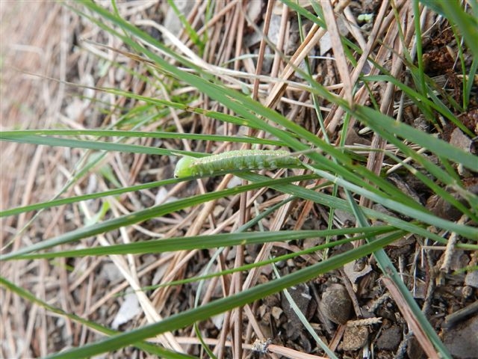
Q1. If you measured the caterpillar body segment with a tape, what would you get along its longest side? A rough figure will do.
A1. Best guess, 0.03 m.

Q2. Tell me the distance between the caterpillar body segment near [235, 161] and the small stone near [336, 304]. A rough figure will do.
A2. It's about 0.05 m.

